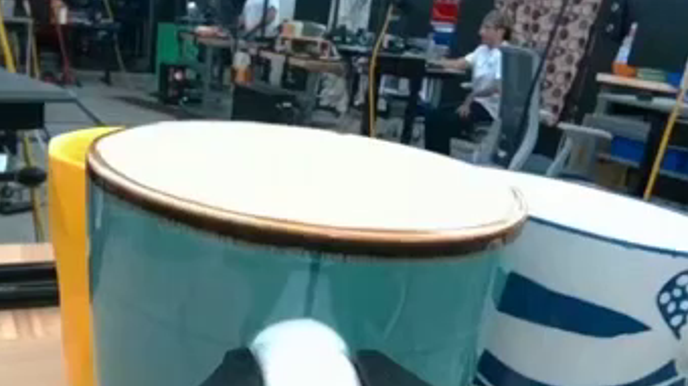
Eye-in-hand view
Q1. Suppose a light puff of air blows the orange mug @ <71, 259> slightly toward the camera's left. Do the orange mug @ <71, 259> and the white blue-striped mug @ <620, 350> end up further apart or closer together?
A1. Further apart

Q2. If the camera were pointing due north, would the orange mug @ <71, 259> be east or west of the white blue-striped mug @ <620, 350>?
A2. West

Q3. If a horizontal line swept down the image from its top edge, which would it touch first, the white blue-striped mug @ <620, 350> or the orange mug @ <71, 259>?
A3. The orange mug

